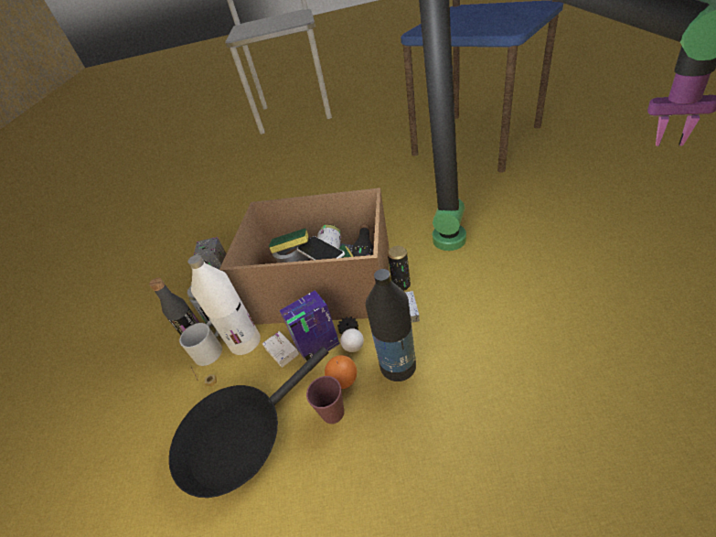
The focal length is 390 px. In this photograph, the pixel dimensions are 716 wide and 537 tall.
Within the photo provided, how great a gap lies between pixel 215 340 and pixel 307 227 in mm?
437

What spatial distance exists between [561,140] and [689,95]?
0.860m

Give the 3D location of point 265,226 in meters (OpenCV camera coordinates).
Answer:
(-0.296, -0.135, 1.234)

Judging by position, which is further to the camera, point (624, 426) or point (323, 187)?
point (323, 187)

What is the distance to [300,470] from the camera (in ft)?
2.626

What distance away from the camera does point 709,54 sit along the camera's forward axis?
675 mm

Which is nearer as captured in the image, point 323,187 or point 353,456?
point 353,456

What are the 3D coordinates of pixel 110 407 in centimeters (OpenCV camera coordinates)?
(-63.7, 35.6, 99.1)

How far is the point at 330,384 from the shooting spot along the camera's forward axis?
855mm

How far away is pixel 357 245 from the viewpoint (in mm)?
1086

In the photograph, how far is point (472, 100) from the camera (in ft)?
6.506

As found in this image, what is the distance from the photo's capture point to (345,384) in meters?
0.882

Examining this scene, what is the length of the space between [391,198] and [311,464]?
0.961 m

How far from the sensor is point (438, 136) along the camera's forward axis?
3.201 feet

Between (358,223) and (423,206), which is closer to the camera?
(358,223)

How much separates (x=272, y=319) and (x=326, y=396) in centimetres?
31.0

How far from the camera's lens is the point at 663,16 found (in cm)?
67.1

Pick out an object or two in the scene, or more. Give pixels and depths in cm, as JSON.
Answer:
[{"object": "pan", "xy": [229, 436], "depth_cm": 87.6}, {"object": "mug", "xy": [206, 348], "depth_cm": 100.4}, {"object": "bottle", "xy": [174, 306], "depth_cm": 99.8}, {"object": "can", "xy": [399, 267], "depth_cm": 104.3}]
